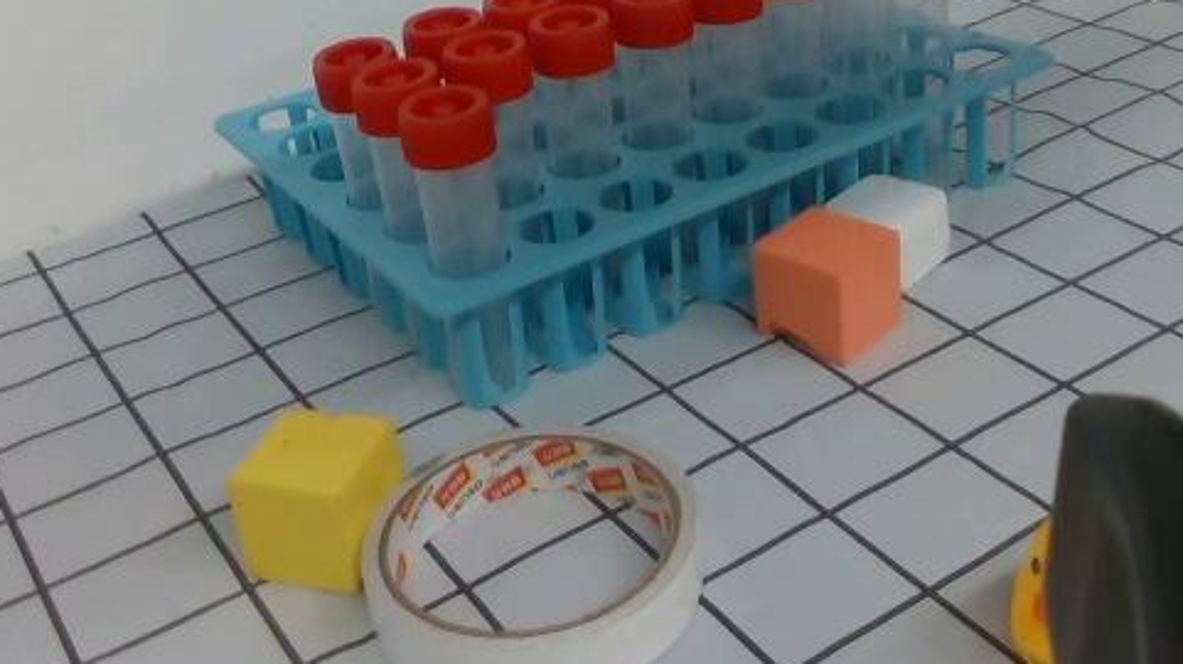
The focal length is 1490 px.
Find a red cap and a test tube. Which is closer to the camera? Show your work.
Red cap: pixel (446, 119), depth ≈ 44.9 cm
Test tube: pixel (655, 20), depth ≈ 52.4 cm
Depths: 44.9 < 52.4
Closer to the camera: red cap
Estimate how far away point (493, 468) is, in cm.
44.8
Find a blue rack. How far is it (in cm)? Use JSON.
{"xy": [611, 252], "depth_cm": 50.4}
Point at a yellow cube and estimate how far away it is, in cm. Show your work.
Pixel: (311, 488)
Edges: (304, 584), (323, 413)
Size in pixels = √((323 − 304)² + (584 − 413)²) = 172 px
Actual size ≈ 4.7 cm
Distance from the camera = focal length × actual size ÷ size in pixels = 1490 × 4.7 ÷ 172 = 40.7 cm
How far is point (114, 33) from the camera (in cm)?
64.8
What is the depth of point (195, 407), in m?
0.521
